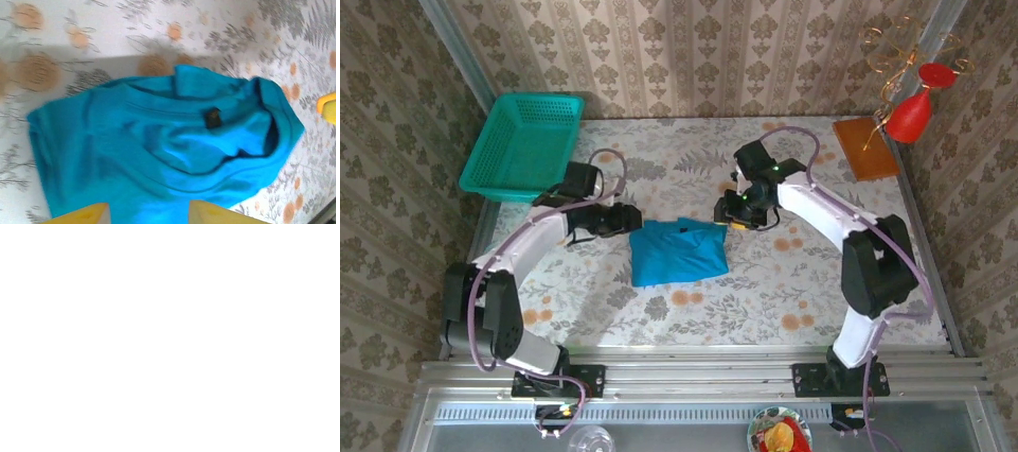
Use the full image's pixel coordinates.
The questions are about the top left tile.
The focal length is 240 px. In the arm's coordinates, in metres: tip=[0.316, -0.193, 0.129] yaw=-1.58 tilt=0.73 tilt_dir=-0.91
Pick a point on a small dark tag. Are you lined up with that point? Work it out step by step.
Small dark tag: pixel (211, 118)
Spot straight below the gripper: (92, 182)
Offset right in the image ≈ 0.097 m
Offset up in the image ≈ 0.039 m
Image right, in the arm's axes = (cos(yaw), sin(yaw)) = (cos(-1.58), sin(-1.58)) = (-0.009, -1.000)
Image up, in the arm's axes = (-sin(yaw), cos(yaw)) = (1.000, -0.009)
Move = offset right · image right + offset up · image up = 0.097 · (-0.009, -1.000) + 0.039 · (1.000, -0.009) = (0.038, -0.097) m
Goal = tip + move = (0.316, -0.193) + (0.038, -0.097) = (0.354, -0.290) m
Length of the move = √(0.038² + (-0.097)²) = 0.104 m
Lined up (within 0.02 m)? 0.104 ≥ 0.02, so no
